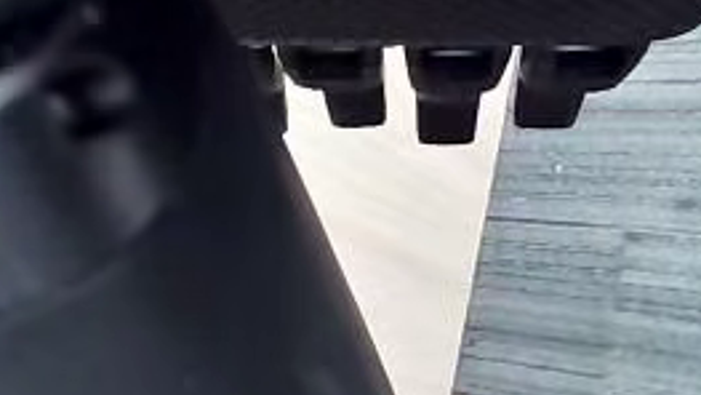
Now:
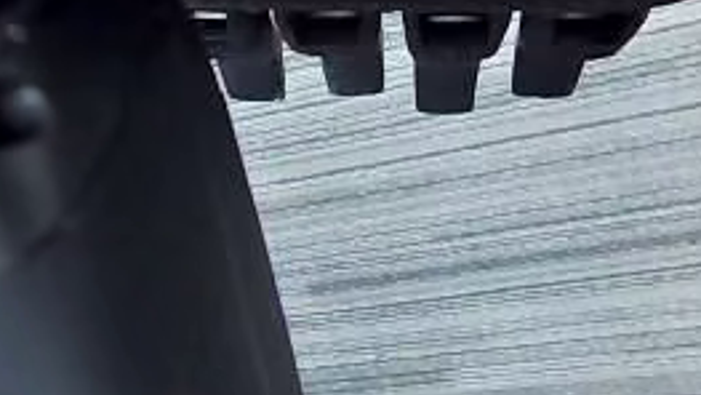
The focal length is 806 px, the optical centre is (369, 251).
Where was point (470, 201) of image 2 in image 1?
out of view
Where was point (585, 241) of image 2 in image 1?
out of view
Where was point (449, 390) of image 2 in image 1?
out of view
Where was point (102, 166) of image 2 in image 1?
on the gripper
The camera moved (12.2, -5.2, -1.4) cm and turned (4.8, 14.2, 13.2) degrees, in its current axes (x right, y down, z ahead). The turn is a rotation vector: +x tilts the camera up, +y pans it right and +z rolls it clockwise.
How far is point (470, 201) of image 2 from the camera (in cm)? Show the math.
In image 1: out of view, so can't triangulate
Depth ≈ 66.4 cm
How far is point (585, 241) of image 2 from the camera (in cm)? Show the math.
In image 1: out of view, so can't triangulate
Depth ≈ 63.0 cm
